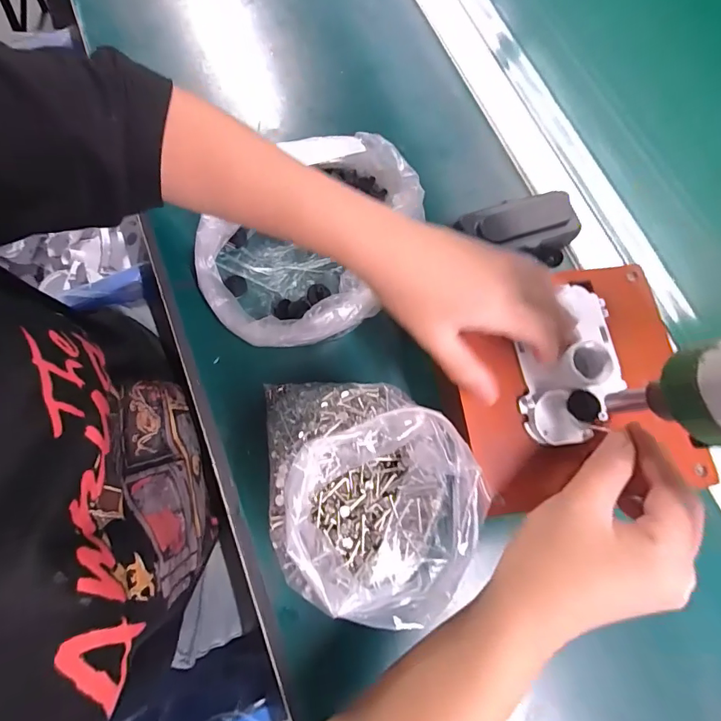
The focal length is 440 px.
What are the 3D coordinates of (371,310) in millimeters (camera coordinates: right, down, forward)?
(6, -42, 347)

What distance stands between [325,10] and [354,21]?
37 millimetres

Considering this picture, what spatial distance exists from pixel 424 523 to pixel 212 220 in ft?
0.903

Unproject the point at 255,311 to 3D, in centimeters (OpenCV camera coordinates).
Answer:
(-9.1, -4.3, 36.4)

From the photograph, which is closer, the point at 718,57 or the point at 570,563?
the point at 570,563

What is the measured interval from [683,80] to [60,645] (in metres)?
2.072

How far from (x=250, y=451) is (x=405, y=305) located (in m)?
0.173

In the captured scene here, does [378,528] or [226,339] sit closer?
[378,528]

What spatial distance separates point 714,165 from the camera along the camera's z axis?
1666 mm

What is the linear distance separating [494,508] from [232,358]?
8.57 inches

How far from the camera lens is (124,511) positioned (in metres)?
0.266

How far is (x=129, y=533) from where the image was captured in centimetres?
26.1

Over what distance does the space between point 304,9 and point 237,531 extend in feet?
1.704

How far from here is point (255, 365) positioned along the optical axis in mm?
358

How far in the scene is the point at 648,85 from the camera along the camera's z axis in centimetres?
146.3

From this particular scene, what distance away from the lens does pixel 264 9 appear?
1.376 ft

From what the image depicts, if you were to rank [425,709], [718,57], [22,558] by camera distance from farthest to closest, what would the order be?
[718,57] > [425,709] > [22,558]

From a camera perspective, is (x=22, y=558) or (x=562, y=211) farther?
(x=562, y=211)

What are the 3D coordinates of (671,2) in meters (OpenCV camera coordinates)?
(0.906, -1.060, 1.270)

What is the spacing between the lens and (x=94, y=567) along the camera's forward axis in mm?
213

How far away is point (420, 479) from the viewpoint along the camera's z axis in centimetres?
27.0

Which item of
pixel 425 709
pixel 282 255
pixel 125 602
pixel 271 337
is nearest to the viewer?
pixel 125 602

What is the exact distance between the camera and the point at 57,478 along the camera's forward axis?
20.2 cm
